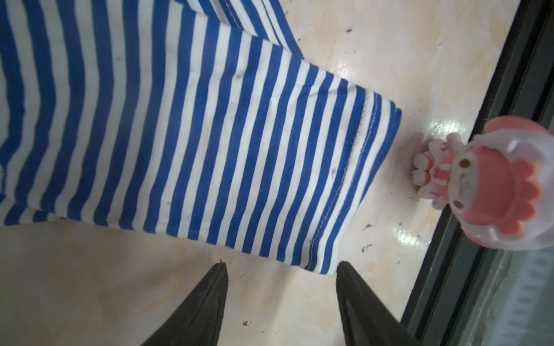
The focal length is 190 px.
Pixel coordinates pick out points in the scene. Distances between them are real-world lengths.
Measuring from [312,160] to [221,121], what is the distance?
2.04 inches

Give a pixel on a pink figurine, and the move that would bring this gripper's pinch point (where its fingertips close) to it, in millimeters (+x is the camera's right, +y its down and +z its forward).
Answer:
[479, 179], offset (94, -45, -5)

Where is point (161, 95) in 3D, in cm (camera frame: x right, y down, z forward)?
(-5.2, -3.0, 8.7)

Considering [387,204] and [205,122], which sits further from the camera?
[387,204]

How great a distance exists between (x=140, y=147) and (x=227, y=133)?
0.040 meters

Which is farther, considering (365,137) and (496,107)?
(496,107)

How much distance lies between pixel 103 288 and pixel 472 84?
24.9 centimetres

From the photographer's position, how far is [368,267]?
0.441 feet

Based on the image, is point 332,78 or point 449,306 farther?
point 449,306

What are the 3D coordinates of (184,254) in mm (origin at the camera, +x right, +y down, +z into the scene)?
(-52, 45, 107)

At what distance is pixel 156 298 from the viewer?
0.108 metres

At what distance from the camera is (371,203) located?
0.127 m

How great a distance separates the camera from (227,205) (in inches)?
4.12

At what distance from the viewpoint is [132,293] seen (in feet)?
0.344

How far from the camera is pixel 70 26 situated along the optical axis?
7.6 cm

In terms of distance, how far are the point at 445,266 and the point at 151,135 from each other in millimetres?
213

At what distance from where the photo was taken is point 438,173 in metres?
0.114

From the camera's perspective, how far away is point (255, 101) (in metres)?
0.096
